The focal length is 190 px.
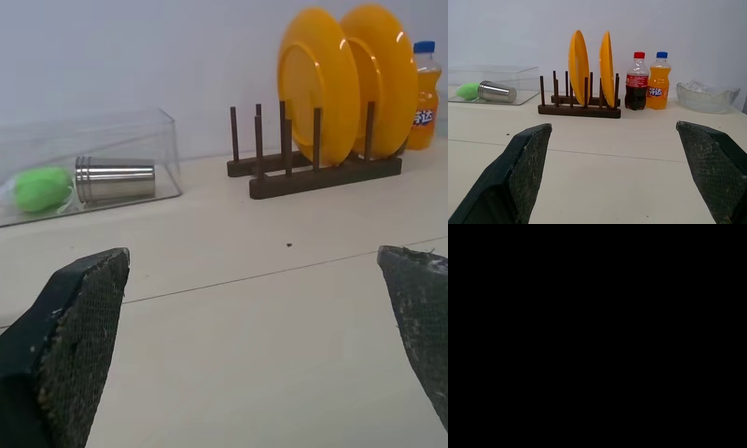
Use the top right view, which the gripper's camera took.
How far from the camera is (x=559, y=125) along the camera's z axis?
40.0 cm

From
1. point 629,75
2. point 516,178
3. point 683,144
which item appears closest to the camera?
point 516,178

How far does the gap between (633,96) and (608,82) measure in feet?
0.426

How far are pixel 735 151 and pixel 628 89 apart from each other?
0.436 m

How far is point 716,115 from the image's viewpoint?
0.488 metres

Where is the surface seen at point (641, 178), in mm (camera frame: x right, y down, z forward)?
(61, 88, 244)

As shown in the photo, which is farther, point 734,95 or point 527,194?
point 734,95

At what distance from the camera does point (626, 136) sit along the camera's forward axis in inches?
14.12

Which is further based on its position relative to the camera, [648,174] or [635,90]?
[635,90]

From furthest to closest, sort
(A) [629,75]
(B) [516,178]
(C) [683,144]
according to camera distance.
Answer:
(A) [629,75], (C) [683,144], (B) [516,178]

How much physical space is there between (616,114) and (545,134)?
14.11 inches

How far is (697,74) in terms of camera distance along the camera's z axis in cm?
61.0

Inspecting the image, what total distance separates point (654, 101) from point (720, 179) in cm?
46.1

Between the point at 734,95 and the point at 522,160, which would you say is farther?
the point at 734,95

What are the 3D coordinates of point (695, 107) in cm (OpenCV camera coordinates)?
(28.2, -1.5, 51.2)

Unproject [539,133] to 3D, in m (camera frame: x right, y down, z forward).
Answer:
(-0.026, 0.010, 0.086)

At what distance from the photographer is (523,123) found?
40.2 centimetres

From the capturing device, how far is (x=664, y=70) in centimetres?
48.3

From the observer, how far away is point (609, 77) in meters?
0.379

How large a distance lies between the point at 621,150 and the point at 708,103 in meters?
0.333

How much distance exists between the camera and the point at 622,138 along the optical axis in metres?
0.350

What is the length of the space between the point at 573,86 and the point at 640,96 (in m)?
0.189

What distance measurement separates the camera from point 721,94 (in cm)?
48.0
